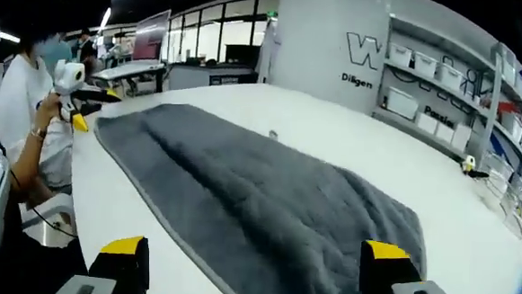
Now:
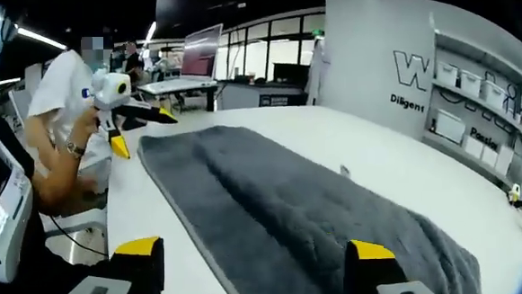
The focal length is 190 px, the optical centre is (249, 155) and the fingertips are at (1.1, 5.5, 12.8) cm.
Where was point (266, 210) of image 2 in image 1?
[200, 172]
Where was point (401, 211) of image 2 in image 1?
[326, 167]
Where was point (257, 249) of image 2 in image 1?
[201, 209]
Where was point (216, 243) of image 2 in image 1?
[168, 207]
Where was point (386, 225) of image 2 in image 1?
[308, 178]
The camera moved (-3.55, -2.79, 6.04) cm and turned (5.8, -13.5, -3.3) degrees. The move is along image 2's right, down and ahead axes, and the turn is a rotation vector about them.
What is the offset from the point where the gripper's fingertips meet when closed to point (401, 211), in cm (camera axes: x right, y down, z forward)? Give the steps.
Match in image 1: (326, 167)
Lens distortion: too large to triangulate
Estimated depth ≈ 23.5 cm
Right of the camera ≈ 25.5 cm
Down from the camera ≈ 9.5 cm
From the fingertips = (right, down, depth) - fingertips = (25.5, 9.5, 23.5) - (1.1, 5.5, 12.8) = (24.4, 4.0, 10.7) cm
If I closed now, would that point be between the fingertips? no
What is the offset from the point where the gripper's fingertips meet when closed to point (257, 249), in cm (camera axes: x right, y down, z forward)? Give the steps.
Match in image 1: (201, 209)
Lens distortion: too large to triangulate
Estimated depth ≈ 18.4 cm
Right of the camera ≈ 0.8 cm
Down from the camera ≈ 10.0 cm
From the fingertips = (right, down, depth) - fingertips = (0.8, 10.0, 18.4) - (1.1, 5.5, 12.8) = (-0.3, 4.5, 5.6) cm
If I closed now, would that point be between the fingertips? no
